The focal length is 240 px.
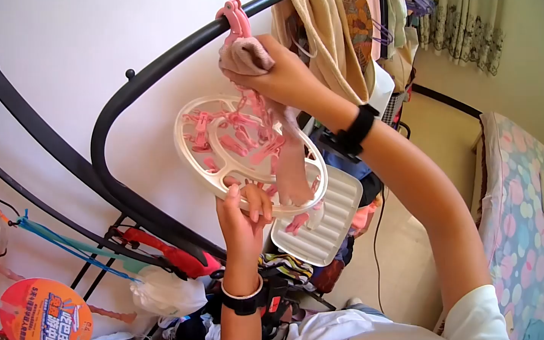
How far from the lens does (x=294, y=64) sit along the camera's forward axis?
259mm

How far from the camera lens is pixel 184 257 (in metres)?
0.478

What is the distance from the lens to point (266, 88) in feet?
0.878

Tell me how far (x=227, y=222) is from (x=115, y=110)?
0.624ft

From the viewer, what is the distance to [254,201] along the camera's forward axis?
0.964 ft

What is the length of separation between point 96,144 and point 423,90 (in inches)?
122.22

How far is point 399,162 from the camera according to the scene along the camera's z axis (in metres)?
0.225

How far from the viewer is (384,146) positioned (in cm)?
23.1

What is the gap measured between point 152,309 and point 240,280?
293 millimetres

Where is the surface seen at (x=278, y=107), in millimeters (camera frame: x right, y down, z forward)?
(10, -87, 322)

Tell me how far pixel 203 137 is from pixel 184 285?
0.332 meters

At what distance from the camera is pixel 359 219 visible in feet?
3.757

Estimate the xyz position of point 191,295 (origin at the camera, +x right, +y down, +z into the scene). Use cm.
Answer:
(-18.0, 28.7, 45.8)

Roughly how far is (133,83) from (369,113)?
0.843 feet

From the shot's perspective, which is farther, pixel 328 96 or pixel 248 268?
pixel 248 268

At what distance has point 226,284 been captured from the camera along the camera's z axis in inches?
12.34

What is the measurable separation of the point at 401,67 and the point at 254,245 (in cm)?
111.0

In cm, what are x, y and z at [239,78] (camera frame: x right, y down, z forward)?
(-3.9, -11.2, 27.0)

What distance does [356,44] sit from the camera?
477 millimetres
